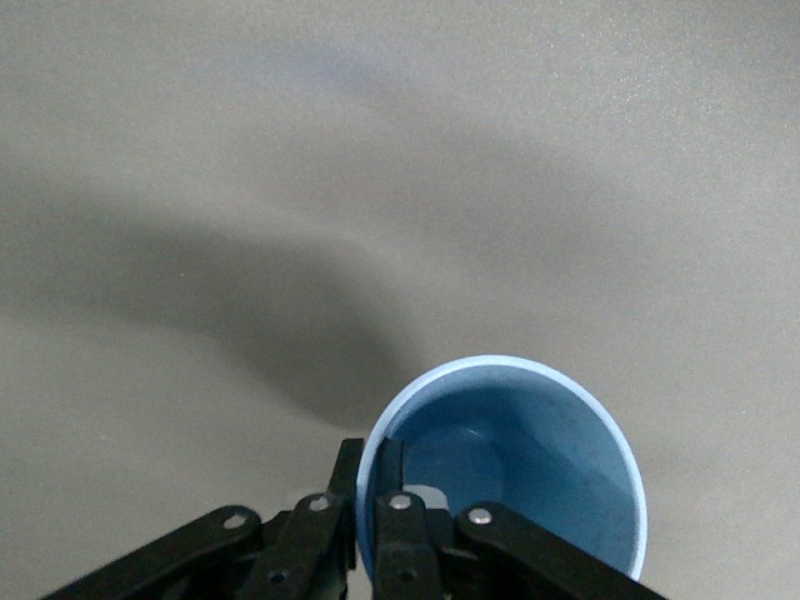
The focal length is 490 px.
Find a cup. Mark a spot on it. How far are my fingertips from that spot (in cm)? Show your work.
Where the fingertips would meet: pixel (373, 488), depth ≈ 16.4 cm
Cup: pixel (504, 430), depth ≈ 19.4 cm
Ahead = object depth - fingertip depth = 19.4 - 16.4 = 3.0 cm
Right of the fingertips ≈ 5.1 cm
Down from the fingertips ≈ -1.2 cm
Straight-line distance = sqrt(ahead^2 + right^2 + down^2) = sqrt(3.0^2 + 5.1^2 + (-1.2)^2) = 6.0 cm
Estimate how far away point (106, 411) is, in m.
0.27
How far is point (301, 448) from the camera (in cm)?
30.6
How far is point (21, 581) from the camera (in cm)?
35.3
